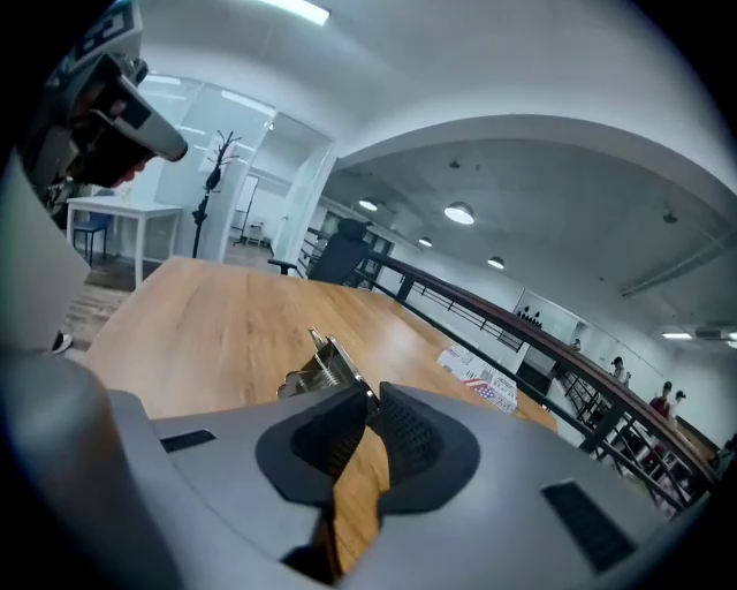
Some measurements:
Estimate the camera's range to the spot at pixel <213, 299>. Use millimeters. 324 mm
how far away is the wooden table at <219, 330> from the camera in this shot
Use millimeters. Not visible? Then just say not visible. 258 mm
